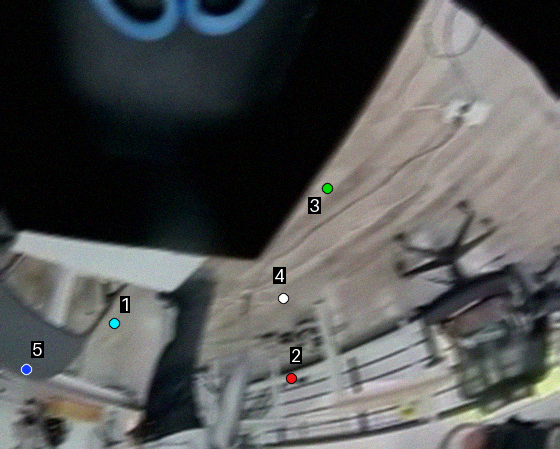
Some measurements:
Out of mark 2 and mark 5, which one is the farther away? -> mark 2
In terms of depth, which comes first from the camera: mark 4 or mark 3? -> mark 3
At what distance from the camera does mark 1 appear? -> approx. 8.4 ft
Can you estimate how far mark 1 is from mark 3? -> approx. 7.2 ft
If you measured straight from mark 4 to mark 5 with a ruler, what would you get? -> approx. 5.8 ft
